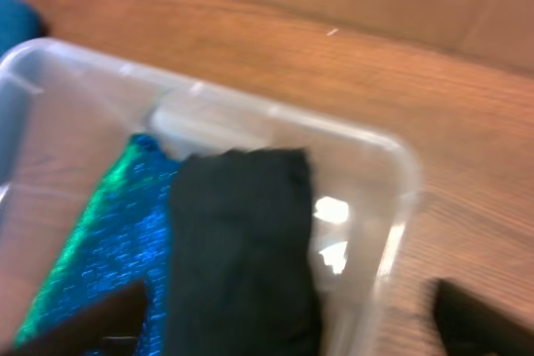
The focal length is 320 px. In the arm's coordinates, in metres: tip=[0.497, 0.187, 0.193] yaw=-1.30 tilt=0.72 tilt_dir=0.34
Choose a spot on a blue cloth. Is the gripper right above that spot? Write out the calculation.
Blue cloth: at (8, 21)
Where the gripper would land: (301, 282)
Error right in the image ~ -0.320 m
Error up in the image ~ 0.266 m
Image right, in the arm's axes = (cos(yaw), sin(yaw)) = (cos(-1.30), sin(-1.30)) = (0.267, -0.964)
Image up, in the arm's axes = (-sin(yaw), cos(yaw)) = (0.964, 0.267)
Move = error right * image right + error up * image up = -0.320 * (0.267, -0.964) + 0.266 * (0.964, 0.267) = (0.171, 0.380) m
New position = tip + move = (0.497, 0.187) + (0.171, 0.380) = (0.668, 0.567) m
Length of the move = sqrt(0.171**2 + 0.380**2) = 0.417 m
Lined up (within 0.02 m)? 0.417 >= 0.02, so no
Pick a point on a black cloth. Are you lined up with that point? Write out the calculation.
Black cloth: at (245, 311)
Where the gripper would land: (301, 282)
Error right in the image ~ -0.036 m
Error up in the image ~ -0.017 m
Image right, in the arm's axes = (cos(yaw), sin(yaw)) = (cos(-1.30), sin(-1.30)) = (0.267, -0.964)
Image up, in the arm's axes = (-sin(yaw), cos(yaw)) = (0.964, 0.267)
Move = error right * image right + error up * image up = -0.036 * (0.267, -0.964) + (-0.017) * (0.964, 0.267) = (-0.026, 0.030) m
New position = tip + move = (0.497, 0.187) + (-0.026, 0.030) = (0.471, 0.217) m
Length of the move = sqrt((-0.026)**2 + 0.030**2) = 0.040 m
Lined up (within 0.02 m)? 0.040 >= 0.02, so no
